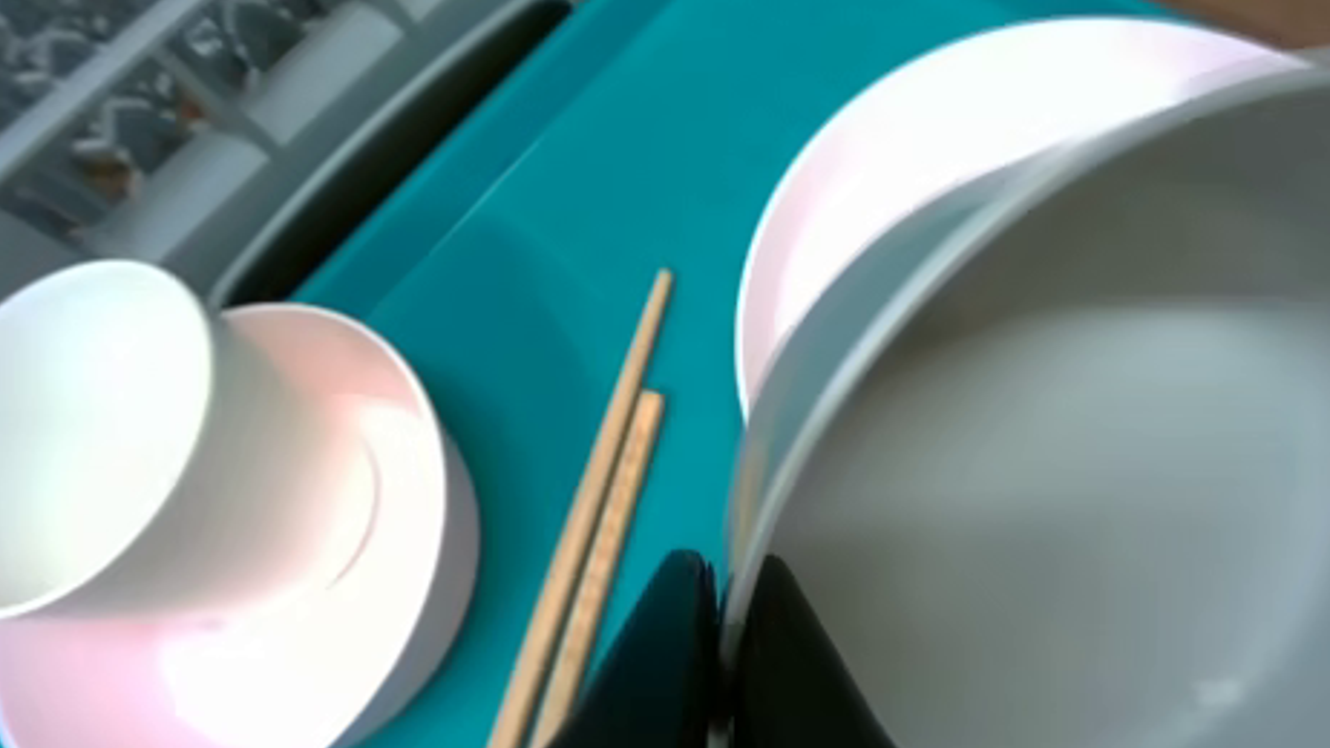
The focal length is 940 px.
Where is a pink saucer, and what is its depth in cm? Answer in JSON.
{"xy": [220, 700], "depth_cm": 23.9}
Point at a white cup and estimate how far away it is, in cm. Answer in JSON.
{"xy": [125, 479], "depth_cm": 19.1}
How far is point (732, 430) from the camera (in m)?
0.26
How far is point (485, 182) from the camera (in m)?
0.31
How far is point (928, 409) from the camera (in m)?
0.11
